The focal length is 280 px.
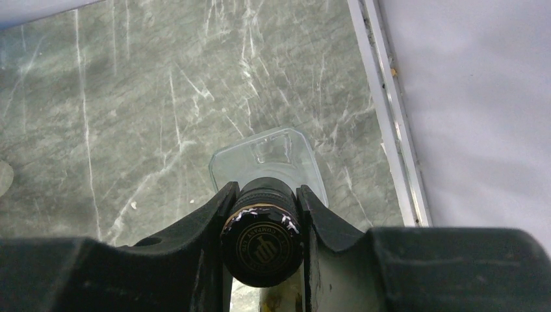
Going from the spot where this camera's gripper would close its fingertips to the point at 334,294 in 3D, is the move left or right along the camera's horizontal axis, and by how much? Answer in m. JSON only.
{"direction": "right", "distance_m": 0.017}

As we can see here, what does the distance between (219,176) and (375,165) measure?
20.6 cm

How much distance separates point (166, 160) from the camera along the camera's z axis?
1.194ft

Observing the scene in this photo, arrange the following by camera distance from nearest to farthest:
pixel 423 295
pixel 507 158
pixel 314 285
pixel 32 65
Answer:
pixel 423 295 < pixel 314 285 < pixel 507 158 < pixel 32 65

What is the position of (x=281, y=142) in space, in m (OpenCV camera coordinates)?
(0.001, -0.016, 0.356)

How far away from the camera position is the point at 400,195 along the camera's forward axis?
15.14 inches

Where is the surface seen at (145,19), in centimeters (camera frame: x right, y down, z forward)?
(-16.7, -16.7, 34.6)

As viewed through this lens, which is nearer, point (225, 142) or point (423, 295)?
point (423, 295)

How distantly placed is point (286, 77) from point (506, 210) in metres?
0.276

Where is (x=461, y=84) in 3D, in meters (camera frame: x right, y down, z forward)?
(0.182, -0.070, 0.282)

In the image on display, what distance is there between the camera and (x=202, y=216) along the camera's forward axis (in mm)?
96

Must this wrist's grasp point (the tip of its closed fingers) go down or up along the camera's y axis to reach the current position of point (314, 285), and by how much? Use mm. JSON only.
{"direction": "down", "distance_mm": 20}

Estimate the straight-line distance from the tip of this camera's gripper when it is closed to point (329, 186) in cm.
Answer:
23.8

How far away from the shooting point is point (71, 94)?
0.352 metres

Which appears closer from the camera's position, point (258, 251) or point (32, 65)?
point (258, 251)

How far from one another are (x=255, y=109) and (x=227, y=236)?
27.8cm

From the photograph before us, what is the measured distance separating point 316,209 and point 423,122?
326 millimetres

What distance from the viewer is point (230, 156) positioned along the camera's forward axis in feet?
1.194

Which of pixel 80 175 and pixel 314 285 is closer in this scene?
pixel 314 285

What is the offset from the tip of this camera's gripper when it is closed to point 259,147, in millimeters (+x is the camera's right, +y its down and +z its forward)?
(-21, -28, 212)

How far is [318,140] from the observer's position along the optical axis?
1.209 feet

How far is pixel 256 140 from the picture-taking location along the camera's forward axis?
0.362m

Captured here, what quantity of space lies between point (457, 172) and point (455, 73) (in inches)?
4.64

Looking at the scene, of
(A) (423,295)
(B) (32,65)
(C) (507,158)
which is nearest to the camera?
(A) (423,295)

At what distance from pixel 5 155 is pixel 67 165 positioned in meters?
0.078

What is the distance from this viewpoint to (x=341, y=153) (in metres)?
0.371

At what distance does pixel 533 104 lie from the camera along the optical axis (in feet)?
0.700
